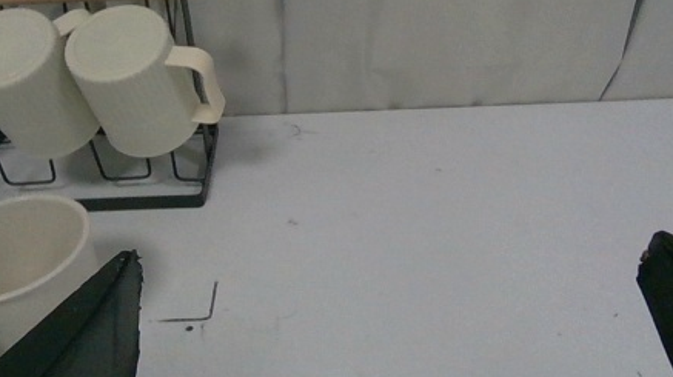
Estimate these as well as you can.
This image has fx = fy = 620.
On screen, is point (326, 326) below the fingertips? yes
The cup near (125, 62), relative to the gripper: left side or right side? left
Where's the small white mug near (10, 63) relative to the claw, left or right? left
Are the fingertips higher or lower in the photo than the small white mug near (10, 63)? lower
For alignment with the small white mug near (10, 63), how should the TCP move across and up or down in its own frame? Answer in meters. left: 0.22, then down: 0.11
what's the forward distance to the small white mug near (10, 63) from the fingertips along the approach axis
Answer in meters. 0.31
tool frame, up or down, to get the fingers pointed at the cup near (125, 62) down
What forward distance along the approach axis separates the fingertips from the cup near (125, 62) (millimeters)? 308
